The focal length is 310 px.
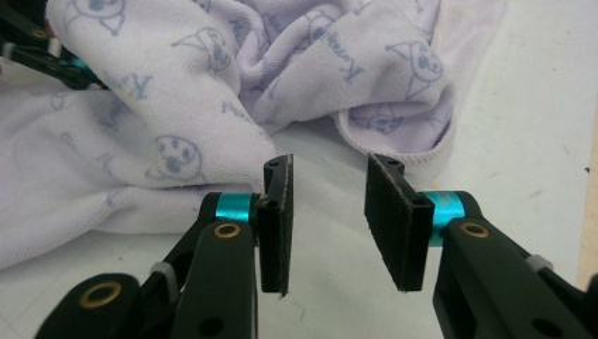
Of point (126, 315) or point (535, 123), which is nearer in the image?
point (126, 315)

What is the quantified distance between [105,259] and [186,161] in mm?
74

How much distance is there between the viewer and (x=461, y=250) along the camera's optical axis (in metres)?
0.062

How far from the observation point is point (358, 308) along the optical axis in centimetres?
13.9

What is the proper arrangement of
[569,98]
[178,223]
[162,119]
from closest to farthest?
[162,119], [178,223], [569,98]

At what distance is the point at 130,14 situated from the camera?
14.0 centimetres

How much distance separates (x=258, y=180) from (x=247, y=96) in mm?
67

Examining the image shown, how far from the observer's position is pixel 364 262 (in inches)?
5.95

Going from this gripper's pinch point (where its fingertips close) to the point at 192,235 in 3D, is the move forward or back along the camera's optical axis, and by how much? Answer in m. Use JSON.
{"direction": "back", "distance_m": 0.037}

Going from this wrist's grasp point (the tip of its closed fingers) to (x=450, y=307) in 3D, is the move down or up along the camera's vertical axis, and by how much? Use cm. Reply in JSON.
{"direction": "down", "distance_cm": 2.4}

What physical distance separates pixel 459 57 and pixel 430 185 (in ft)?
0.406

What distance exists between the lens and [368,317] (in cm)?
13.7

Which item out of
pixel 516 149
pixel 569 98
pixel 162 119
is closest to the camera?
pixel 162 119

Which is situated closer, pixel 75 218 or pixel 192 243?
pixel 192 243

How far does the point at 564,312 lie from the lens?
4.8 cm

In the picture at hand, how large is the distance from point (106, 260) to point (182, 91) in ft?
0.320

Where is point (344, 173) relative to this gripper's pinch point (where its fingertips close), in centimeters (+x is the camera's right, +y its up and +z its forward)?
(1.8, 0.4, 6.8)

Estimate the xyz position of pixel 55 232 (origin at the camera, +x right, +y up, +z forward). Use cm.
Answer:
(-11.0, -2.9, 13.8)

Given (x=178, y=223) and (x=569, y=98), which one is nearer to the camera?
(x=178, y=223)

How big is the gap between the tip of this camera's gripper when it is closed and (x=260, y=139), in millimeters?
52

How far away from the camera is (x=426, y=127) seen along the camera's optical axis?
16.5 centimetres

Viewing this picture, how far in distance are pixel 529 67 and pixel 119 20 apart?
26.8 centimetres

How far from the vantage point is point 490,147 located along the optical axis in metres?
0.187

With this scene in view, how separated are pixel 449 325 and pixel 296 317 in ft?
0.282

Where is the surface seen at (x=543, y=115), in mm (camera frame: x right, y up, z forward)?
(161, 35, 199)

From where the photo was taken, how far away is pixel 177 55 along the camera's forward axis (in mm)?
136

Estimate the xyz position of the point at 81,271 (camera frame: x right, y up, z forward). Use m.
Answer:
(-0.110, -0.052, 0.154)
